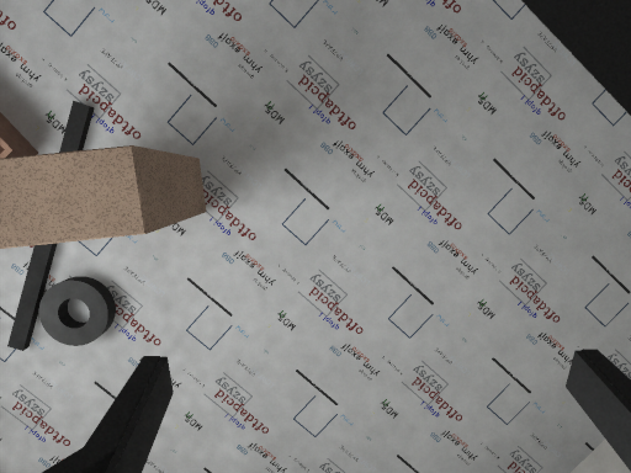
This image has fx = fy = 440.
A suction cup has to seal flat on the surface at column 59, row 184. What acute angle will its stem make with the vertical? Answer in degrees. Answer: roughly 0 degrees
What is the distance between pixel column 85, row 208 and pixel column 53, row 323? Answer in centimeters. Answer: roughly 24.2 cm
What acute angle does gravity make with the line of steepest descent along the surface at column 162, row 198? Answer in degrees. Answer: roughly 0 degrees
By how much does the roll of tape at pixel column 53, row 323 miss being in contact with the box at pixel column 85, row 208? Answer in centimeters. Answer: roughly 6.2 cm
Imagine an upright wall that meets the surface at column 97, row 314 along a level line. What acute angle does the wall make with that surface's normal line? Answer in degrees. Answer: roughly 0 degrees
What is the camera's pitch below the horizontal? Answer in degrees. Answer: roughly 82 degrees
